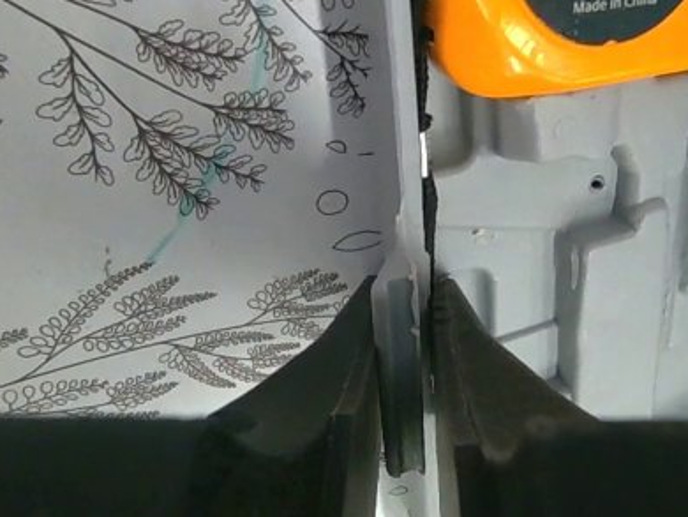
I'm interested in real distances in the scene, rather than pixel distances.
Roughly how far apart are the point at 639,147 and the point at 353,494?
9.5cm

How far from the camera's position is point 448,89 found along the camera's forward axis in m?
0.125

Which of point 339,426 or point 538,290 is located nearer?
point 339,426

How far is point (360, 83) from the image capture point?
0.420 feet

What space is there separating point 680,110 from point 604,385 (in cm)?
6.7

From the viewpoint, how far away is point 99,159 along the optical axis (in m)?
0.122

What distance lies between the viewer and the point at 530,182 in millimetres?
134

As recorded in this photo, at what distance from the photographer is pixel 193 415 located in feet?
0.504

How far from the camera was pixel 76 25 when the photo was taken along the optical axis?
0.111 meters

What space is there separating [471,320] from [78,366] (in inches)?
3.05

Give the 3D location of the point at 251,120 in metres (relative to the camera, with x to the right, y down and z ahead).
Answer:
(-0.017, -0.025, 0.126)

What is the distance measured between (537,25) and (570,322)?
0.240 feet

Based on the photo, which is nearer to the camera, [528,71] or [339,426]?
[339,426]

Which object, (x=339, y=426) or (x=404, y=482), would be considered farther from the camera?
(x=404, y=482)

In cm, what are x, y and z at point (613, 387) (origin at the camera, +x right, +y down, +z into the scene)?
(6.4, 3.1, 16.1)

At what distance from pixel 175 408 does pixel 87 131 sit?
2.45 inches

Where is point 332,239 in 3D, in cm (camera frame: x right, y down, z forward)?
(-0.2, -0.4, 14.2)

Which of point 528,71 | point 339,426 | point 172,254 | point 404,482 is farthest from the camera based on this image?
point 404,482

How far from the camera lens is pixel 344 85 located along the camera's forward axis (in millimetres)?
128

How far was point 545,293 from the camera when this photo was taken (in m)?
0.150

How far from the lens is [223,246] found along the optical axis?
136mm

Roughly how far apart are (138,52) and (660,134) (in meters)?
0.101

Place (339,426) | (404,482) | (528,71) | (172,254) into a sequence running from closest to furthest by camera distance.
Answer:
(339,426), (528,71), (172,254), (404,482)
